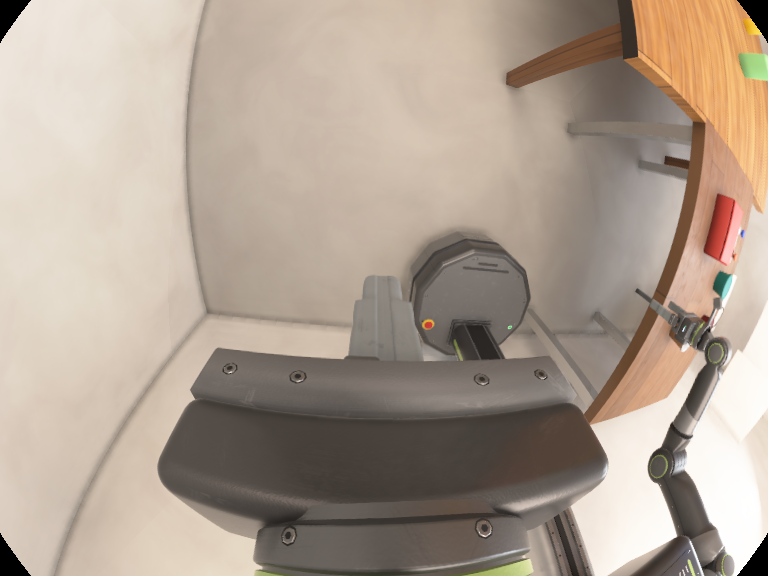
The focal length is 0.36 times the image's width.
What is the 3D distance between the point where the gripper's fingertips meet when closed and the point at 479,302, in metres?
0.96

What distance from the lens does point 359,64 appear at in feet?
2.75

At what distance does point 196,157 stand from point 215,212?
289mm

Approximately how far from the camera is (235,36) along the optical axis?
71.1 cm

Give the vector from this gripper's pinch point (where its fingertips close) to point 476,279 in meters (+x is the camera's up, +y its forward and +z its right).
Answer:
(0.034, 0.832, 0.350)

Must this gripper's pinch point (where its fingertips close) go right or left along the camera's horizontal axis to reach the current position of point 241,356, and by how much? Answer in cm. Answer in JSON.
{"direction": "left", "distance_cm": 4.1}

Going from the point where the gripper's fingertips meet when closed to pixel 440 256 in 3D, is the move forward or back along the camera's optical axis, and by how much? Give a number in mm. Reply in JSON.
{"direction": "forward", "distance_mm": 840}

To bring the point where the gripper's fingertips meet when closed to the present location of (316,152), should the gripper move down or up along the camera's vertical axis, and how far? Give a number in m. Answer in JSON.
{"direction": "up", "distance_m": 0.554}

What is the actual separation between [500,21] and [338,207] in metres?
1.15

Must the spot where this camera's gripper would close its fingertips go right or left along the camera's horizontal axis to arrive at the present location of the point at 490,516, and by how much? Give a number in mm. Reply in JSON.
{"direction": "right", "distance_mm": 20}

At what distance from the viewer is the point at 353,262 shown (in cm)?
123.1

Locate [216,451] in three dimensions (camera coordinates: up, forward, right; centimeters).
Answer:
(-3.5, 4.4, -3.6)

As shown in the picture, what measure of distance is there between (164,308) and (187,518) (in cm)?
87.3

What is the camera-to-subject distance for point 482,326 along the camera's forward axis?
106.2 centimetres

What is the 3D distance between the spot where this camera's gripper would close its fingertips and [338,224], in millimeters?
1041

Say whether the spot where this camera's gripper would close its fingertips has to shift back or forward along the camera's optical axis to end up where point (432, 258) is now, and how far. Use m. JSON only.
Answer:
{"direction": "forward", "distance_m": 0.887}

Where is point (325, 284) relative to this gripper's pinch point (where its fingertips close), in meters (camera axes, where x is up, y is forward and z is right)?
(0.018, 1.114, -0.275)

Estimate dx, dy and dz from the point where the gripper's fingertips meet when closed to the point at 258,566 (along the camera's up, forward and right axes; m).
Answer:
(-0.700, 0.216, -0.314)

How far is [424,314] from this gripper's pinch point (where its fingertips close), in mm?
915

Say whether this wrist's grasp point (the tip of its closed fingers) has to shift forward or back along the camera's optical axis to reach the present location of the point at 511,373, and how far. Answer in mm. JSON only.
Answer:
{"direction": "back", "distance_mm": 91}
